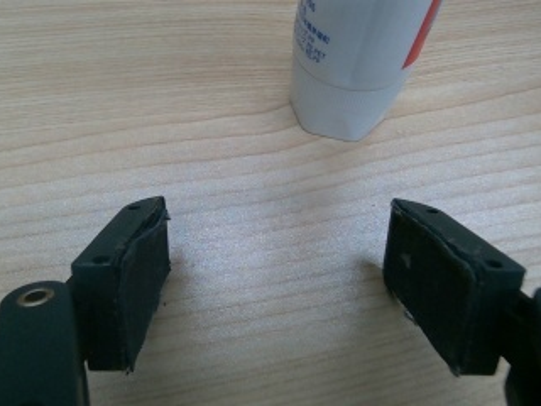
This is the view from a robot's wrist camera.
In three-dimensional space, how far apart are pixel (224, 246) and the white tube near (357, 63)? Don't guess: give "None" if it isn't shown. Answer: Between pixel (224, 246) and the white tube near (357, 63), the distance is 64 mm.
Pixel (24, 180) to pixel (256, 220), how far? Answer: Pixel (24, 180) and pixel (256, 220) are 79 mm apart.
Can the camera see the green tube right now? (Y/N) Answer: N.
